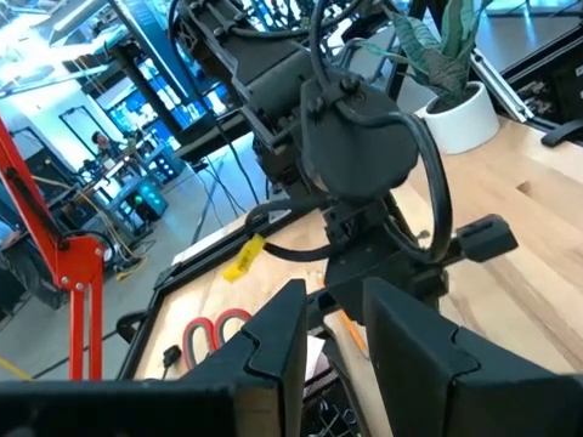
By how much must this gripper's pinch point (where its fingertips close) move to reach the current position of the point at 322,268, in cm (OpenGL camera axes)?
(3.4, -5.4, -46.8)

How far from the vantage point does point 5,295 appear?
4717mm

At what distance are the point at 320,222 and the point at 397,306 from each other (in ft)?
2.01

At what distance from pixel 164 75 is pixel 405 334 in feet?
4.38

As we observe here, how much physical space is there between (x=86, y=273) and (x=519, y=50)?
358.6 centimetres

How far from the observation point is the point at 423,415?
6.8cm

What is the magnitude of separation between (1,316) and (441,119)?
18.672 feet

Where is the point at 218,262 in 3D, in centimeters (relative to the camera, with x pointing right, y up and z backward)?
(-14.7, -8.9, -79.0)

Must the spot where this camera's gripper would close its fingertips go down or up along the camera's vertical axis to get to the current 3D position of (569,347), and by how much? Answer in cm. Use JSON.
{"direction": "down", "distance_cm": 7.9}

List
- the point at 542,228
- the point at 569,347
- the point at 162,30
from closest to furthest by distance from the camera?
the point at 569,347
the point at 542,228
the point at 162,30

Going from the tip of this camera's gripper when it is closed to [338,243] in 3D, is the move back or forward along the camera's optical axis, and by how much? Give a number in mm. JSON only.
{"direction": "forward", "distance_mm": 181}

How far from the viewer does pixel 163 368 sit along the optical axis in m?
0.60

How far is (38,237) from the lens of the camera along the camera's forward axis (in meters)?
0.36

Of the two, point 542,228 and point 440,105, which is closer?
point 542,228

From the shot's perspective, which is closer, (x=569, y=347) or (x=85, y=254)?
(x=569, y=347)

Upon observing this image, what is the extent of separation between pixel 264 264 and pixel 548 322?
1.470ft

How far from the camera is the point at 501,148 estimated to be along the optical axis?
1.837ft

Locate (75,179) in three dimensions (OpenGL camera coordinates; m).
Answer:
(-2.637, 0.482, -4.807)

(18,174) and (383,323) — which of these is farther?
(18,174)

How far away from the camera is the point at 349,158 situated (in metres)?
0.23

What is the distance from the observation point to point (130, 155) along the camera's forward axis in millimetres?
4976

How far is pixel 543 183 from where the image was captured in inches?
17.90

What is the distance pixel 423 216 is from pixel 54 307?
4910 millimetres

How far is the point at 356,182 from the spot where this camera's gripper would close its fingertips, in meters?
0.13

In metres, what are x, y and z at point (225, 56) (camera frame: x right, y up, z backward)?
(-0.061, 0.149, -0.362)

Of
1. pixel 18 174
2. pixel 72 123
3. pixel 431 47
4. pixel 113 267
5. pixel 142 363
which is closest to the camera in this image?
pixel 18 174

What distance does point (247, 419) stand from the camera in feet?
0.13
